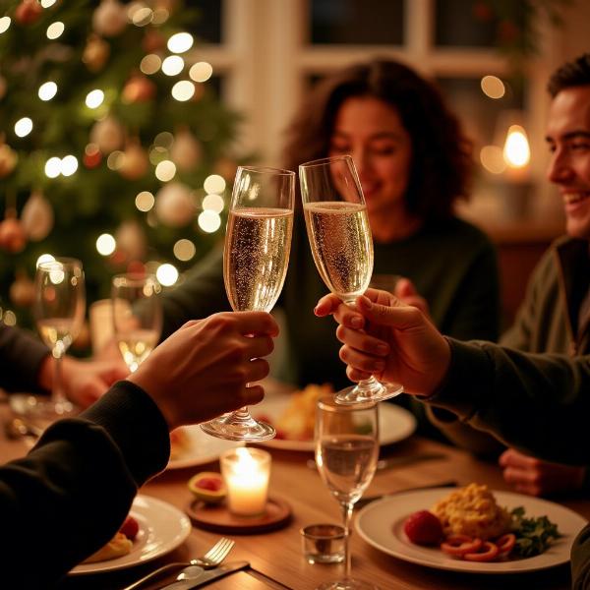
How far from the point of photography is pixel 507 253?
393 centimetres

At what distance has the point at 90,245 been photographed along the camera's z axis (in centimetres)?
308

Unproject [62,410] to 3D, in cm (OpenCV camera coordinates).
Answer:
(-48, 24, 184)

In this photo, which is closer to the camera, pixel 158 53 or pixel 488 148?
pixel 158 53

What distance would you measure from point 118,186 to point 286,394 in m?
1.28

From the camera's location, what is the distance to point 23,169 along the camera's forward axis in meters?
2.83

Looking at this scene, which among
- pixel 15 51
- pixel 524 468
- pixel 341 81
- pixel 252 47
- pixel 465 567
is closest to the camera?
pixel 465 567

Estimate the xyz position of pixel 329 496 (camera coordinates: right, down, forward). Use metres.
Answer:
(0.06, 0.33, 1.47)

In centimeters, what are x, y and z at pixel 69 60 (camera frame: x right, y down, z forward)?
(-75, -78, 298)

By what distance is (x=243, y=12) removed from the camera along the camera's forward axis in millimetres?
3916

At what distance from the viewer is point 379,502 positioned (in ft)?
4.48

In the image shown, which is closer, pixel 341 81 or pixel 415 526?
pixel 415 526

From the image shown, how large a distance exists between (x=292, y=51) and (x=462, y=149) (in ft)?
5.41

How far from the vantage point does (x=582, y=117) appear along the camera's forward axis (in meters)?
1.65

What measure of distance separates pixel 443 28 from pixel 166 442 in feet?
11.7

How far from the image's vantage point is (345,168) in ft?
3.61

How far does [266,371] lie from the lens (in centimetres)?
102

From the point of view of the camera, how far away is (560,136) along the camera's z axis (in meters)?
1.68

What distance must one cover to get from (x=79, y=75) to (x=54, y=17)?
0.39 m

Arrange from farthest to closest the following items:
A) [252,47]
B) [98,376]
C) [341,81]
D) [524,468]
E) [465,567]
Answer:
[252,47]
[341,81]
[98,376]
[524,468]
[465,567]

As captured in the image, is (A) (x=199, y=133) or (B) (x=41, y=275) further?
(A) (x=199, y=133)

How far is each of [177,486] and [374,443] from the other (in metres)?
0.44

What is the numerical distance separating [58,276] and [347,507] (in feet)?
2.51
